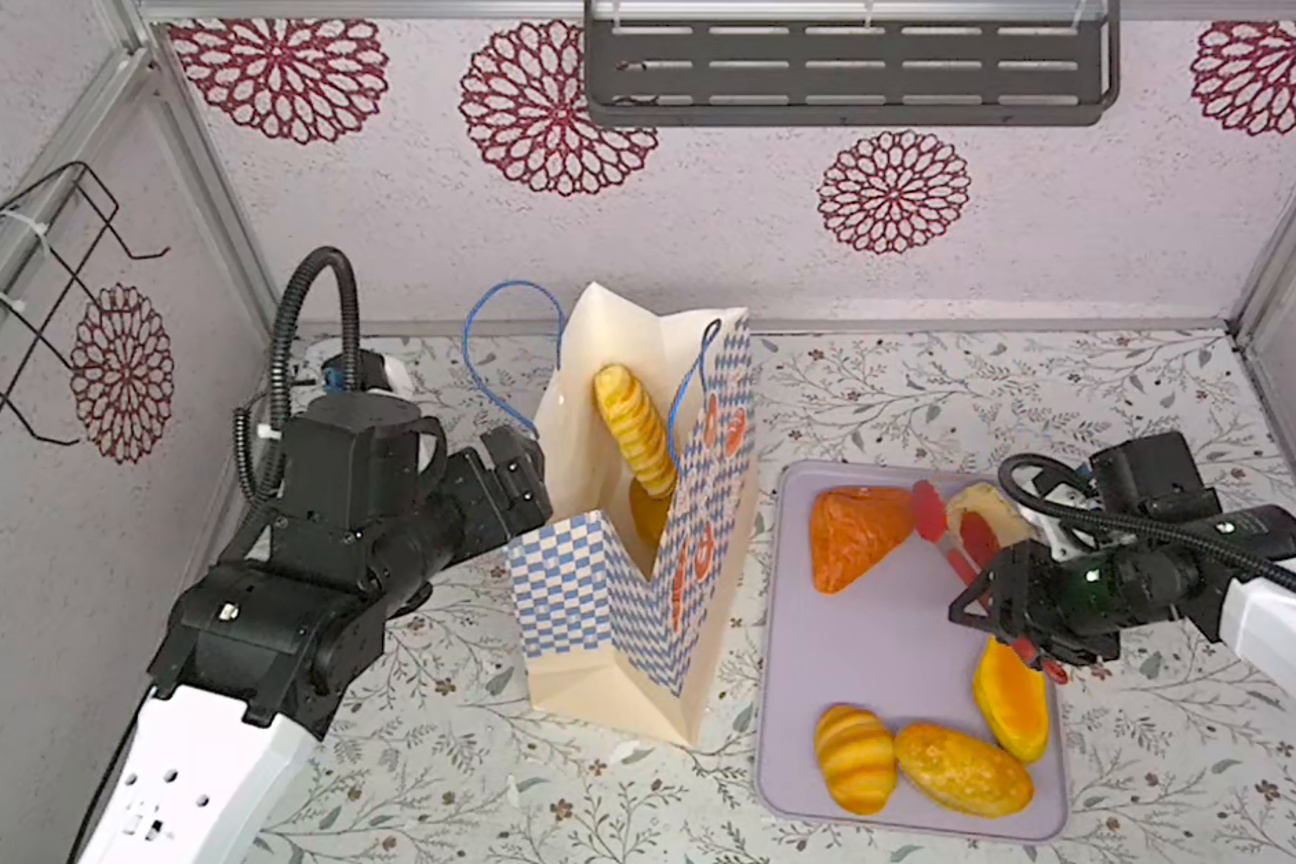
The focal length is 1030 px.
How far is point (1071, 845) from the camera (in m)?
0.858
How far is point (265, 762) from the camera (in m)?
0.451
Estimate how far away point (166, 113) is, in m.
1.014
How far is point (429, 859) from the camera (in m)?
0.849
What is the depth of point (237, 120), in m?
1.065
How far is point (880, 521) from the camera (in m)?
1.001
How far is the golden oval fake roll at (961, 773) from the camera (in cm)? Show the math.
Endpoints: (894, 743), (1028, 803)
Physical size ≈ 11.7 cm
Apparent size = √((1028 - 894)² + (803 - 743)²) = 147 px
Distance = focal length × physical size / apparent size = 1030 × 11.7 / 147 = 82.0 cm
